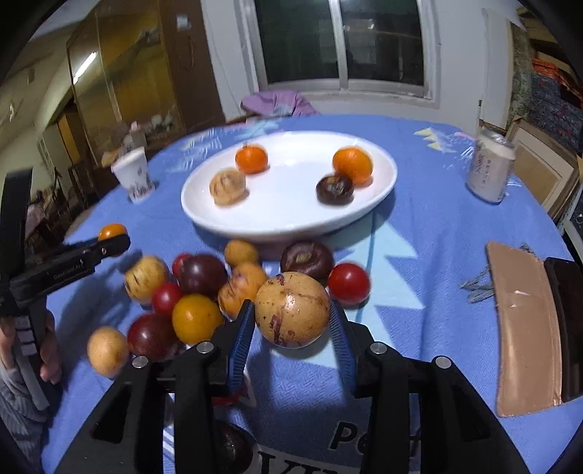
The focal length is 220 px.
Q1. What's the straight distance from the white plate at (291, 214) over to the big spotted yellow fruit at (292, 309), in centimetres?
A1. 13.2 centimetres

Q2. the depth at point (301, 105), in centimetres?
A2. 93.0 centimetres

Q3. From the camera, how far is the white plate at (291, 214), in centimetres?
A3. 22.7 centimetres

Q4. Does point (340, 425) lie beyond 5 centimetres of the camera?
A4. yes

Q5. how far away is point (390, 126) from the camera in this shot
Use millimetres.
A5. 427 millimetres

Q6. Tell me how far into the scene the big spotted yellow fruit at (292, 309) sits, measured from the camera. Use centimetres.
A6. 11.3 centimetres

